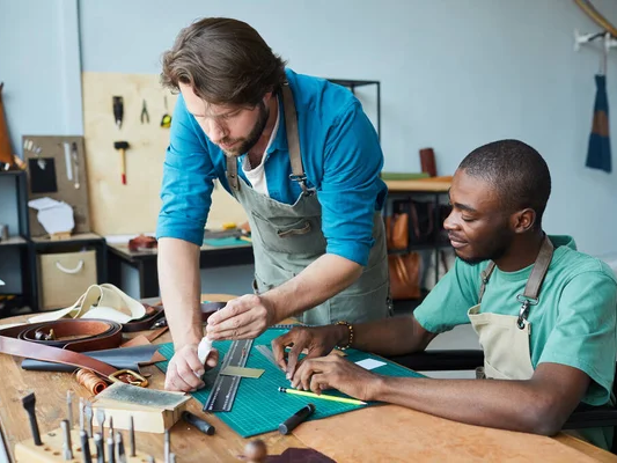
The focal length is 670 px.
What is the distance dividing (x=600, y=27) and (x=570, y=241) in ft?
21.1

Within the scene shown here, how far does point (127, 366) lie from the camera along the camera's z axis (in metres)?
1.64

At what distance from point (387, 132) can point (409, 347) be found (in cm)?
404

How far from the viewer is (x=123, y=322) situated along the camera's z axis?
205 cm

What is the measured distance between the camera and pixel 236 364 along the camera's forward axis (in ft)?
5.48

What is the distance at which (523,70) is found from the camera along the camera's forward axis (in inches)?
260

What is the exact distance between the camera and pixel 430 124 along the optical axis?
5981 mm

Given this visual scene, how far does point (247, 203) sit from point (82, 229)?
9.07 feet

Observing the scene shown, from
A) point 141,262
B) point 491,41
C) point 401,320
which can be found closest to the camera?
point 401,320

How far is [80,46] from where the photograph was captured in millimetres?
4407

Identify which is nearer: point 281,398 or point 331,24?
point 281,398

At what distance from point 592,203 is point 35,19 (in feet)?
19.2

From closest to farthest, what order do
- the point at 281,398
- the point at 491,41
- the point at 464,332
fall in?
the point at 281,398 < the point at 464,332 < the point at 491,41

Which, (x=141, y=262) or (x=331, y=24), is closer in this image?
(x=141, y=262)

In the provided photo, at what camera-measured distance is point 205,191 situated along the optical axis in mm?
1942

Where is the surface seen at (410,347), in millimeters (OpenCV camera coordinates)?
(291, 332, 1912)

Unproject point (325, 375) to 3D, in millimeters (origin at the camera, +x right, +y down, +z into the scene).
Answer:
(38, 315, 1470)

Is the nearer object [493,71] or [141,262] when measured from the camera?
[141,262]

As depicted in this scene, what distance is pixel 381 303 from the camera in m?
2.24

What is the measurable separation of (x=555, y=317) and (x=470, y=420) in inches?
15.2

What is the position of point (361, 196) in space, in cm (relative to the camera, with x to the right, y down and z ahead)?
(14, -9, 180)

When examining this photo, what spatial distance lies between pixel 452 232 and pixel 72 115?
3.44 m

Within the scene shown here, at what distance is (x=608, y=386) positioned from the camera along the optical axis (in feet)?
4.72
